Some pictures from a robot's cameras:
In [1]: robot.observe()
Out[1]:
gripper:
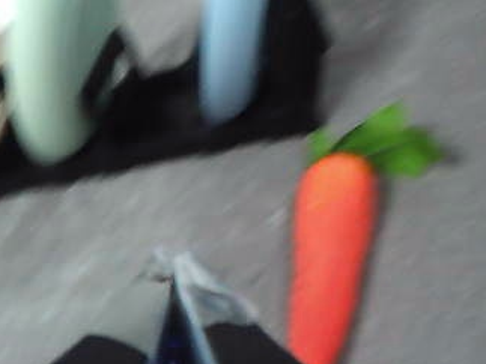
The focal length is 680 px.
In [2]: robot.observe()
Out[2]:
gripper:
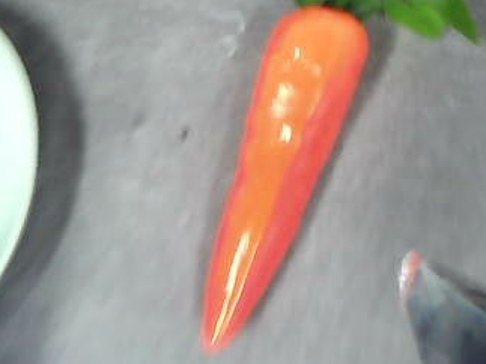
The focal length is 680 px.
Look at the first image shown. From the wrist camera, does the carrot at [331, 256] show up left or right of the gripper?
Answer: right
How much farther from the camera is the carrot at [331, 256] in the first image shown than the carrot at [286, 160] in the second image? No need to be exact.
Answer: 9 cm
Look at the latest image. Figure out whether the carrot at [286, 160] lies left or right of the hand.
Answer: right
